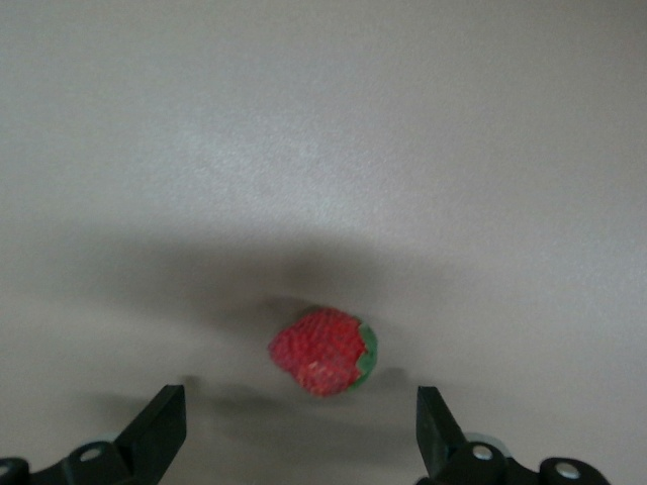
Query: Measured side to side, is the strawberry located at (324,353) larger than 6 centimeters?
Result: no
